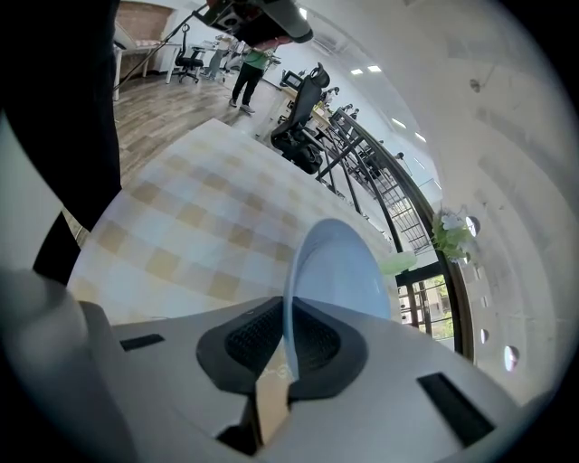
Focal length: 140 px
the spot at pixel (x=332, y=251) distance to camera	18.4 centimeters.
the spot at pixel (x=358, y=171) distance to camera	333.8 centimeters.
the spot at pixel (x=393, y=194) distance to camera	342.0 centimeters.
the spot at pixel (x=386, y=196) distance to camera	353.0 centimeters.
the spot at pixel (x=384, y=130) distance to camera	350.6 centimeters.
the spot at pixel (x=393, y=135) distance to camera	346.7 centimeters.
